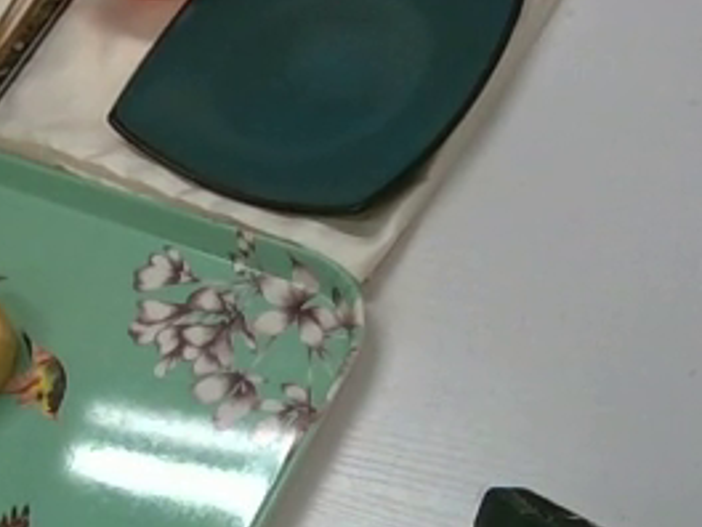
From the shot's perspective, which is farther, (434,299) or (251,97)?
(251,97)

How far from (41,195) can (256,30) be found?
150mm

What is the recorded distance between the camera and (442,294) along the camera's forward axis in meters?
0.49

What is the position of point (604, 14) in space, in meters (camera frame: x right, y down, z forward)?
(0.123, -0.123, 0.565)

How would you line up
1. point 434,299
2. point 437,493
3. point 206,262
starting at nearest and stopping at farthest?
point 437,493 < point 434,299 < point 206,262

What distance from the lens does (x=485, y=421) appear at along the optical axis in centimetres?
45.6

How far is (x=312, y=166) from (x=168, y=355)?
0.12 meters

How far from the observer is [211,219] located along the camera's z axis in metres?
0.53

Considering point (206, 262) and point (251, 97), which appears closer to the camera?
point (206, 262)

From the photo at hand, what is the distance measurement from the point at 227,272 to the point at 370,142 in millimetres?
94

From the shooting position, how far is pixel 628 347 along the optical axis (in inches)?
18.22

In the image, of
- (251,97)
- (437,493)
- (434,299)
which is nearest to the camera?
(437,493)

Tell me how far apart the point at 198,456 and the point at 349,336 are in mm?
88

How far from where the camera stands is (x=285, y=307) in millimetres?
502

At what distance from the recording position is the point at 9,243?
561 millimetres

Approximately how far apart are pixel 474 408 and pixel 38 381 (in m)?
0.21

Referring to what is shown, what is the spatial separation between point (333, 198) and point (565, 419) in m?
0.15

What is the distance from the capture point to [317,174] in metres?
0.52

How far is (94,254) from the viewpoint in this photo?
0.55 meters

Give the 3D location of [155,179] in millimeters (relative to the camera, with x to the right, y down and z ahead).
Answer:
(-103, -44, 548)

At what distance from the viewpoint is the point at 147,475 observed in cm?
46.8

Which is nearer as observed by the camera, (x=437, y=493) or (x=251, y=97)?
(x=437, y=493)

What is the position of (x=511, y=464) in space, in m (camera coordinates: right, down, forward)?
(0.065, 0.083, 0.443)
